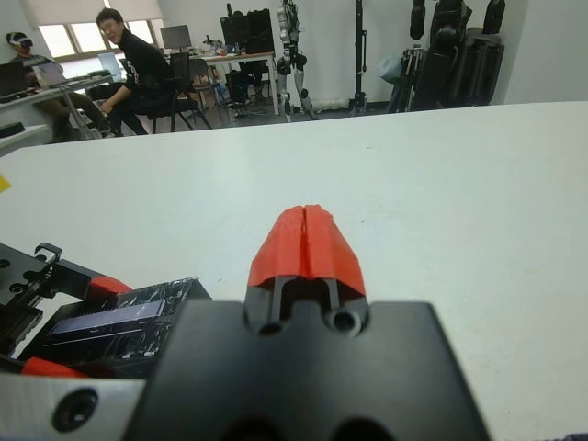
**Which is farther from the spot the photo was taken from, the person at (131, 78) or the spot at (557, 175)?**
person at (131, 78)

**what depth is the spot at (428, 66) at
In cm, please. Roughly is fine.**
150

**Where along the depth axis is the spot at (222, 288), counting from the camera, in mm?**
225

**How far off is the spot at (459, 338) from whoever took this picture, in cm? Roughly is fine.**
17

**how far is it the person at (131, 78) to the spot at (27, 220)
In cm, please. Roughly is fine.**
220

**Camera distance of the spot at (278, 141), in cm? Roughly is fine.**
53

